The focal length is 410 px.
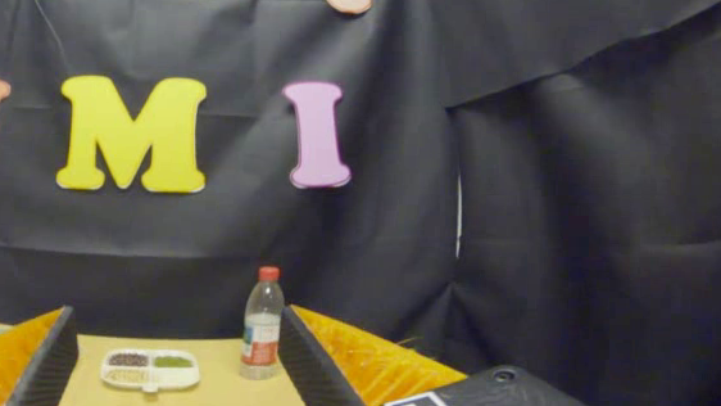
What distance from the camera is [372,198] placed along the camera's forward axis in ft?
3.69

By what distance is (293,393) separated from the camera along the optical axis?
0.60 metres

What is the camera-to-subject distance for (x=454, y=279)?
1181 mm

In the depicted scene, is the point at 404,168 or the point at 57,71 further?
the point at 404,168

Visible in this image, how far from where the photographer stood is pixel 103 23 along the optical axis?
2.577ft

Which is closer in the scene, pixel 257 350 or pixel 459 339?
pixel 257 350

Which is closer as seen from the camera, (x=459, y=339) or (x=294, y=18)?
(x=294, y=18)

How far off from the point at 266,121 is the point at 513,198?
26.51 inches

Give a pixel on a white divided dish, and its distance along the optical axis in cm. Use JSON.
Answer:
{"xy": [150, 368], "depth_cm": 59.2}

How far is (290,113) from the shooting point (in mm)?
1016

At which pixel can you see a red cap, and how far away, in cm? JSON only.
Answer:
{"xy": [270, 275], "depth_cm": 64.7}

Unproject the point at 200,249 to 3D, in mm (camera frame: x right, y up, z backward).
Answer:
(-363, -133, -914)

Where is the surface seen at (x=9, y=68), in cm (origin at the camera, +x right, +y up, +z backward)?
(-82.6, 35.7, -67.6)

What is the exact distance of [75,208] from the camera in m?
0.78

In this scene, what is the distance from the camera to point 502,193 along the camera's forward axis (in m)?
1.03

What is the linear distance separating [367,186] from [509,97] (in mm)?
466

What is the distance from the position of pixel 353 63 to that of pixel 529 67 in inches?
19.30

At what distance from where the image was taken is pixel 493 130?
1.04m

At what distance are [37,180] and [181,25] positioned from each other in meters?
0.58
